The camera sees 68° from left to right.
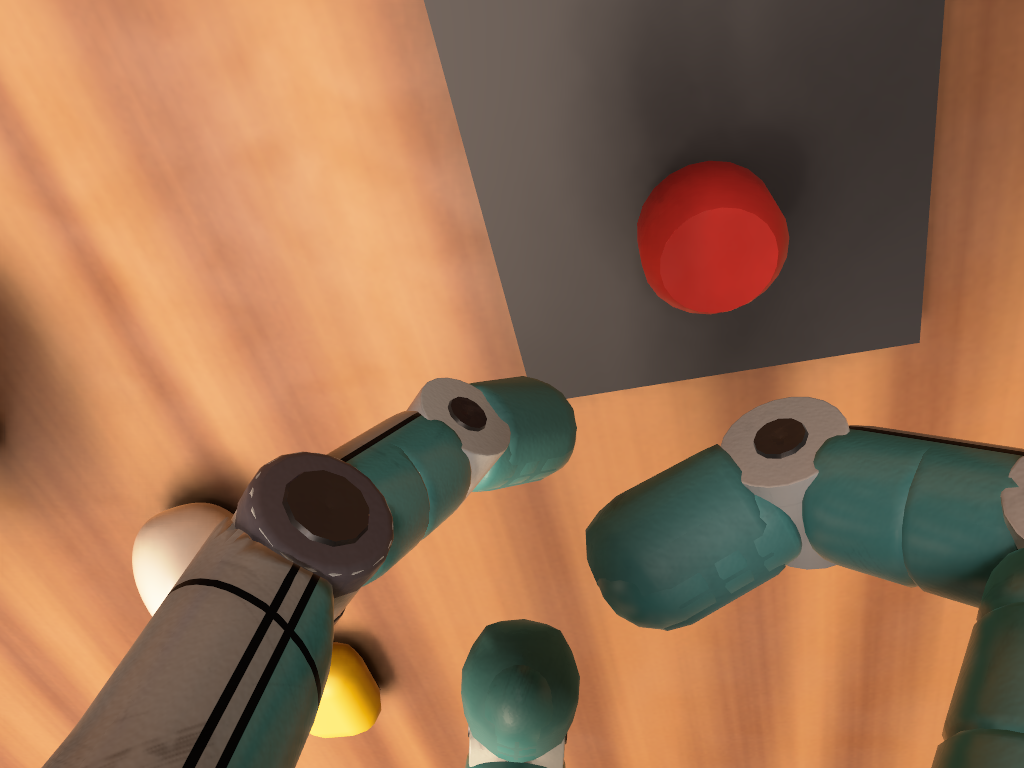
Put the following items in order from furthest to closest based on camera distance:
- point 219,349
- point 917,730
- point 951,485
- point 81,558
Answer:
point 917,730 > point 81,558 > point 219,349 > point 951,485

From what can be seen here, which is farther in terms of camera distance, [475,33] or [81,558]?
[81,558]

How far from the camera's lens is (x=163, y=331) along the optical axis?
193mm

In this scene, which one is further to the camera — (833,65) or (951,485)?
(833,65)

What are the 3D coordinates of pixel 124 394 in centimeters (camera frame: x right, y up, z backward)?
(-10.4, -0.3, -20.6)

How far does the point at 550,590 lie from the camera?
0.794ft

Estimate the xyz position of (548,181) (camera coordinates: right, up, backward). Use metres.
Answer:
(0.008, 0.042, -0.157)

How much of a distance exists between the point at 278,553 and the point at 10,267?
0.524 feet

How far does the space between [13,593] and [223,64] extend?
20.2 cm

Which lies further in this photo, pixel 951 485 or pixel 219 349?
pixel 219 349

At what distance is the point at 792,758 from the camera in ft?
0.951

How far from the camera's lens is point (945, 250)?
0.556ft

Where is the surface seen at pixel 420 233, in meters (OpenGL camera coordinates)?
(-0.021, 0.034, -0.174)

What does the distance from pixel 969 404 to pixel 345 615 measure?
0.196 metres

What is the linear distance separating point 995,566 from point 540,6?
0.118 meters

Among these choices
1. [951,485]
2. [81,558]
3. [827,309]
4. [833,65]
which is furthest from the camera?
[81,558]

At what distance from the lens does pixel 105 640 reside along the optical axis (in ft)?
0.886

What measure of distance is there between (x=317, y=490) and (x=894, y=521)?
0.054 m

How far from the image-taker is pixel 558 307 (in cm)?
17.4

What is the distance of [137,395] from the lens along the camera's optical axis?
206mm

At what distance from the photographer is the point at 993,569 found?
63mm

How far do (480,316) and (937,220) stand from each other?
0.104 m

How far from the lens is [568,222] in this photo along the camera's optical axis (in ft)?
0.532
